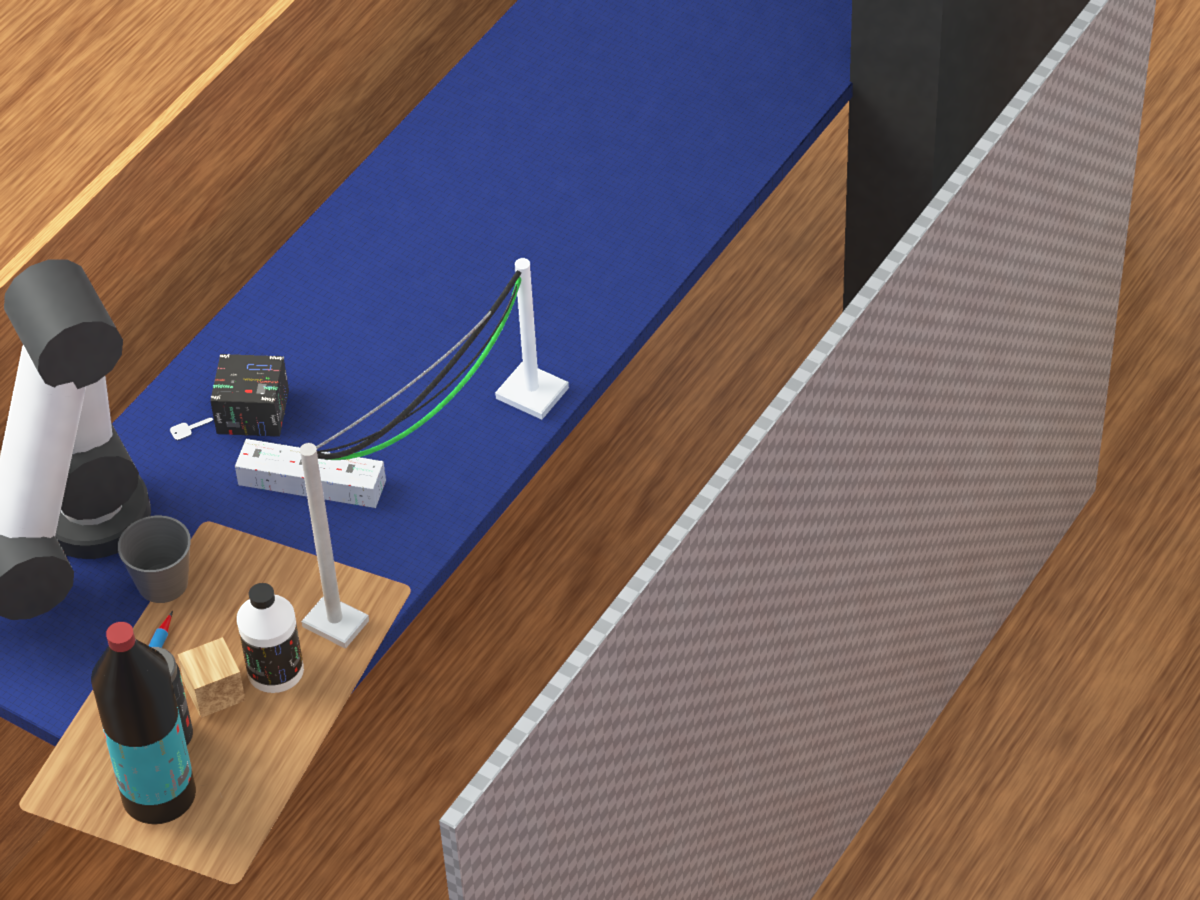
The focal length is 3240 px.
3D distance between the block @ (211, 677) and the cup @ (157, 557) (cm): 24
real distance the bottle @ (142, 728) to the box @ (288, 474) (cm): 54
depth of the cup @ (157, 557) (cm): 404
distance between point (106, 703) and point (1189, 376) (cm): 237
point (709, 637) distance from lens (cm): 390
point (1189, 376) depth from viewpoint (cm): 538
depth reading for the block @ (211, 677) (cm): 386
